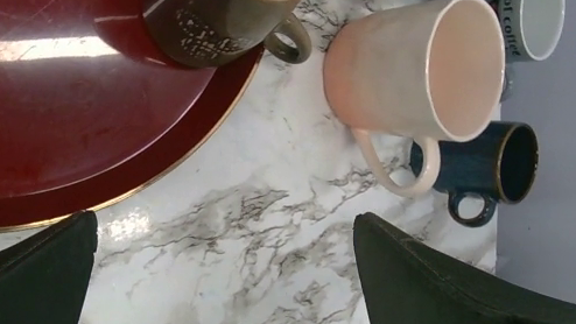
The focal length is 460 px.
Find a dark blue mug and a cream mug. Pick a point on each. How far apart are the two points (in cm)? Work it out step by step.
Dark blue mug: at (492, 168), depth: about 33.6 cm
Cream mug: at (415, 71), depth: about 26.0 cm
Offset in the image plane: about 10.3 cm
Depth offset = 33.6 - 26.0 = 7.6 cm
Distance = sqrt(offset in the image plane^2 + depth offset^2) = sqrt(10.3^2 + 7.6^2) = 12.8 cm
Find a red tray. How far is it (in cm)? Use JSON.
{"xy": [26, 104], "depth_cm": 21.8}
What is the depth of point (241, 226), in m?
0.304
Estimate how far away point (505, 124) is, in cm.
34.7
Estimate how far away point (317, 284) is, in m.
0.352
